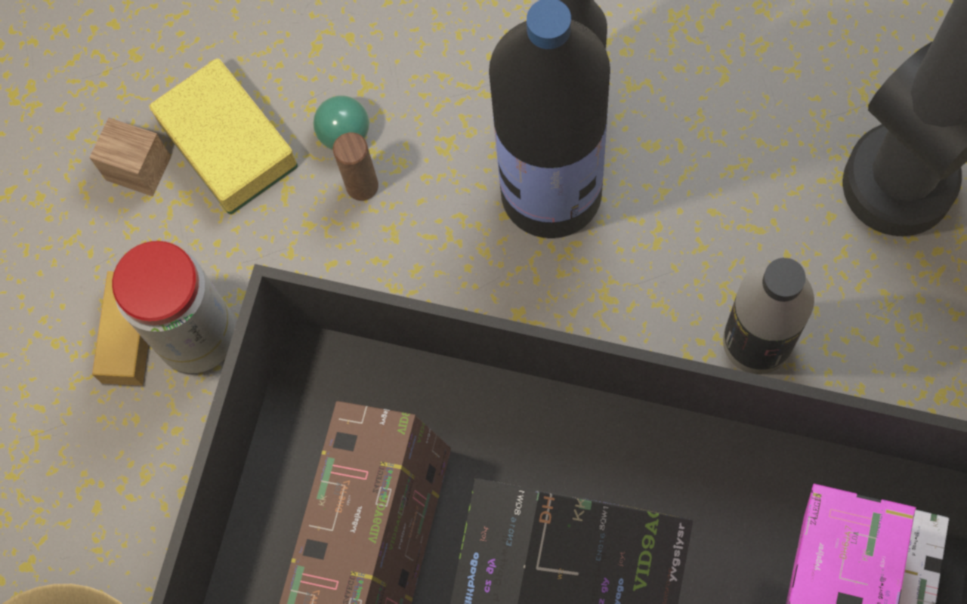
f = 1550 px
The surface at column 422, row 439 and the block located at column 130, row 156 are 0.36 m apart.
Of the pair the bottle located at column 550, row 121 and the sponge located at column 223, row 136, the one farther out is the sponge.
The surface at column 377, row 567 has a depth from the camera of 1.14 m.
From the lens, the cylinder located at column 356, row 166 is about 1.27 m away.
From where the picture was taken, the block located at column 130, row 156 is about 1.31 m away.
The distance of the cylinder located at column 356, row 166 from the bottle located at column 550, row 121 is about 0.23 m.
